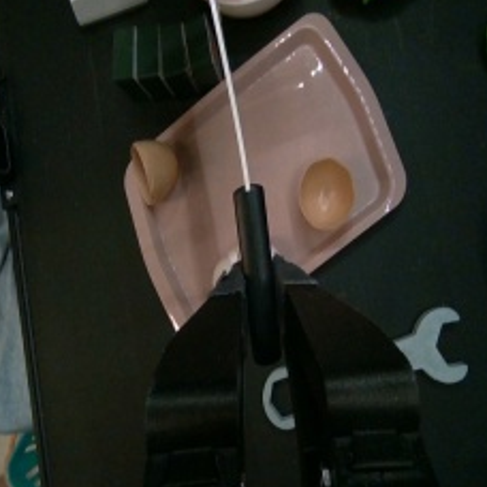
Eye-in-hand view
Query: If the tan half shell is to end up where the brown egg at pixel x=327, y=191 is now, must it go right or left in the camera view?
1) left
2) right
Result: 2
Query: Working right-to-left across the frame, which of the brown egg at pixel x=327, y=191 and the tan half shell gets handled last, the tan half shell or the brown egg at pixel x=327, y=191?
1) the tan half shell
2) the brown egg
Result: 1
